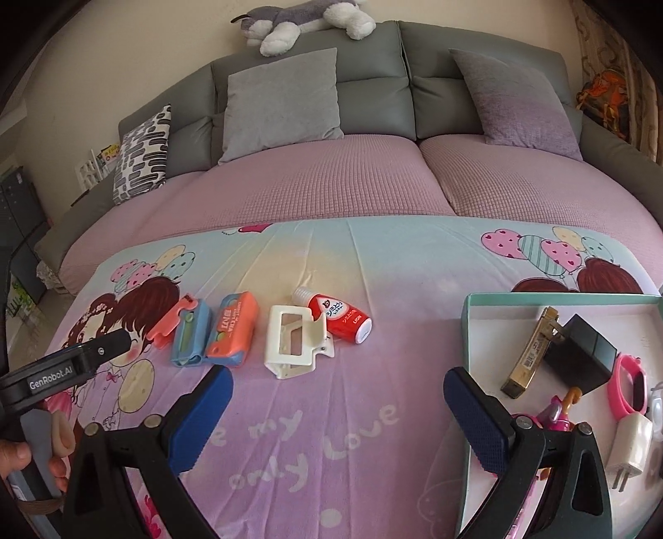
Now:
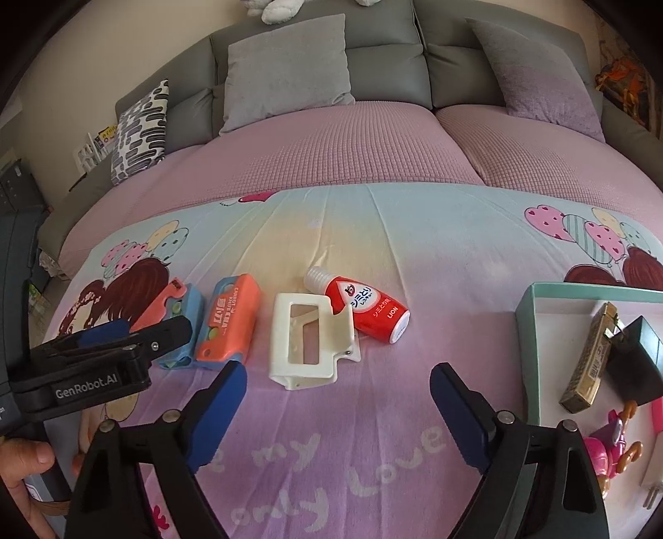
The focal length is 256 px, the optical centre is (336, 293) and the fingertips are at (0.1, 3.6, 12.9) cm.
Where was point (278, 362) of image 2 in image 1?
[272, 354]
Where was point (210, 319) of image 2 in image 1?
[218, 325]
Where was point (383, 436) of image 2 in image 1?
[350, 412]
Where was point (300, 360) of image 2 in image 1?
[288, 353]
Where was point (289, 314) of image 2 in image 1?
[280, 321]
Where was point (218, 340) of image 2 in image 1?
[225, 341]
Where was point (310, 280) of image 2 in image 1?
[296, 297]
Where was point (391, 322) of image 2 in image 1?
[355, 326]
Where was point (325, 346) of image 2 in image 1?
[306, 343]
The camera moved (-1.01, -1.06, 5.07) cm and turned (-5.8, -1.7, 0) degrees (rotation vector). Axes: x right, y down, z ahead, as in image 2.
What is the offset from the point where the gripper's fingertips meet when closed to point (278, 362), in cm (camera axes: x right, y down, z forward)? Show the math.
Same point in image 1: (272, 354)
Lens distortion: small
Without the rotation = (272, 354) rotated by (5.8, 1.7, 0) degrees = (281, 327)
Shift in y = 327 − 362 = -35 px
Pixels from centre = 327 − 293 = 34 px
Depth = (focal length × move down − pixels from centre × move ahead) ÷ shift = (256 × (-1.06) − 34 × 5.07) ÷ (-35) = (-271.36 − 172.38) ÷ (-35) = -443.74 ÷ (-35) = 12.7 cm
Right of the camera ≈ -3.0 cm
Down from the camera ≈ 3.6 cm
Offset = (right, down, depth) − fingertips = (-3.0, 3.6, 12.7) − (0.1, 3.6, 12.9) = (-3.1, 0.0, -0.2) cm
Would the fingertips close on that exact spot? maybe
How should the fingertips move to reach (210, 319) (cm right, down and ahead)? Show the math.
Same point in image 1: (218, 325)
Lens distortion: small
Without the rotation = (218, 325) rotated by (5.8, 1.7, 0) degrees = (228, 299)
Shift in y = 299 − 319 = -20 px
Pixels from centre = 299 − 293 = 6 px
Depth = (focal length × move down − pixels from centre × move ahead) ÷ shift = (256 × (-1.06) − 6 × 5.07) ÷ (-20) = (-271.36 − 30.42) ÷ (-20) = -301.78 ÷ (-20) = 15.1 cm
Right of the camera ≈ -8.1 cm
Down from the camera ≈ 1.7 cm
Offset = (right, down, depth) − fingertips = (-8.1, 1.7, 15.1) − (0.1, 3.6, 12.9) = (-8.2, -1.9, 2.2) cm
Would the fingertips close on that exact spot? no
